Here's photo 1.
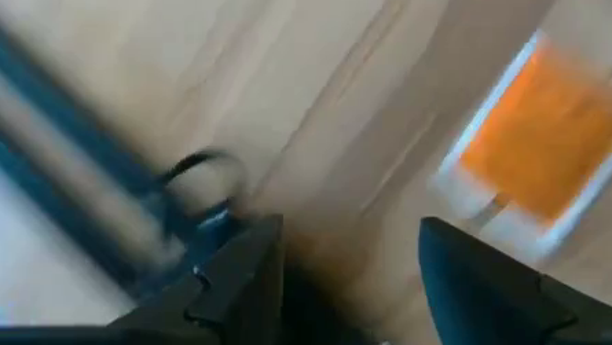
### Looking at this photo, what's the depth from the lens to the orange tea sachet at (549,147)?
About 21.0 centimeters.

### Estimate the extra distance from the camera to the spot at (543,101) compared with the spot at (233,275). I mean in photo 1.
About 13.6 centimeters.

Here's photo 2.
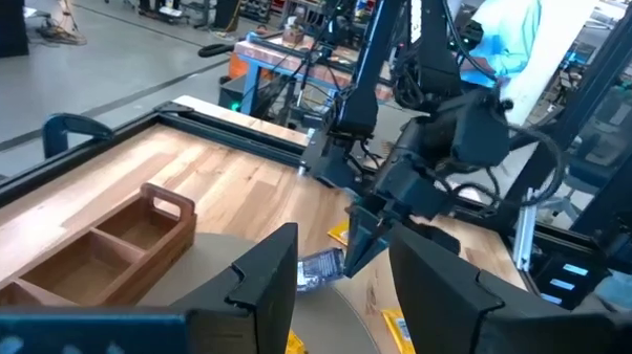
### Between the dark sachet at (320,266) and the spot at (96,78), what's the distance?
About 348.4 centimeters.

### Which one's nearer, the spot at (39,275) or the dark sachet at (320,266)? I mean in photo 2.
The spot at (39,275).

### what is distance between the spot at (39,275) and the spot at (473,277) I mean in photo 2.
About 37.7 centimeters.

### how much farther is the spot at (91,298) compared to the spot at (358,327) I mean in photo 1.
About 4.6 centimeters.

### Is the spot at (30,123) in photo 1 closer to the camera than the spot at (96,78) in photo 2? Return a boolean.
True

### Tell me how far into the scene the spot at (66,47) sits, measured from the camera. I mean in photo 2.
About 354.2 centimeters.

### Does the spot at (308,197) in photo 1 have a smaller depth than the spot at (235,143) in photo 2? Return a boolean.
True

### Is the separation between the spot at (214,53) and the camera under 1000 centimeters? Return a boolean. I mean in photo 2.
True

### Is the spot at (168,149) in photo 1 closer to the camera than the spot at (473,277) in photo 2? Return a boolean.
False

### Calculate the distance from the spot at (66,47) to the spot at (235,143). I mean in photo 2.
About 392.9 centimeters.

